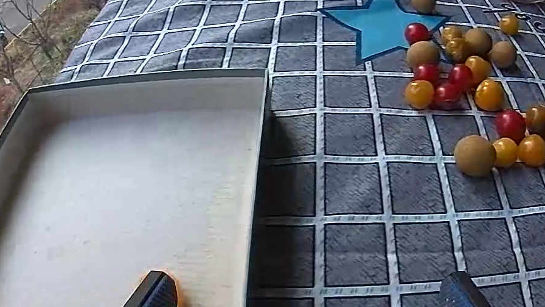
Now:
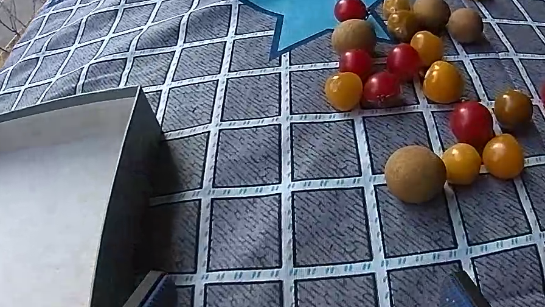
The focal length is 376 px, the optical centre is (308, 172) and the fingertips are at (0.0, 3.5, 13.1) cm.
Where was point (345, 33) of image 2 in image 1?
[418, 51]
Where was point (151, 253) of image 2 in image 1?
[276, 201]
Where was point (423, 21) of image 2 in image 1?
[473, 48]
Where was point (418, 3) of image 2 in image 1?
[469, 34]
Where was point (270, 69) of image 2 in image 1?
[358, 72]
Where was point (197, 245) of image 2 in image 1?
[315, 196]
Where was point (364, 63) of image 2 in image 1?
[433, 75]
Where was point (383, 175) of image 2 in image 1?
[452, 155]
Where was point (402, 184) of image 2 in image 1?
[468, 161]
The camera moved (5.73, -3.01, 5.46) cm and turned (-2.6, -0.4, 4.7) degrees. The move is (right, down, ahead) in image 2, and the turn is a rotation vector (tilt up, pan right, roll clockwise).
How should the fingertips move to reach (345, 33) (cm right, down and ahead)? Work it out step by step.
Same point in image 1: (418, 51)
Lens distortion: too large to triangulate
Estimated depth: about 21.1 cm
Right of the camera: about 2.2 cm
Down from the camera: about -8.3 cm
From the fingertips = (right, down, depth) - fingertips = (2.2, -8.3, 21.1) - (0.0, 3.5, 13.1) = (2.2, -11.8, 8.0) cm
Between the fingers? no
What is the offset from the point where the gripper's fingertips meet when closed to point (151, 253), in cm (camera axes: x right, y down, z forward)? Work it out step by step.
Same point in image 1: (276, 201)
Lens distortion: too large to triangulate
Estimated depth: about 16.5 cm
Right of the camera: about -7.4 cm
Down from the camera: about 3.8 cm
From the fingertips = (right, down, depth) - fingertips = (-7.4, 3.8, 16.5) - (0.0, 3.5, 13.1) = (-7.4, 0.3, 3.4) cm
Between the fingers? no
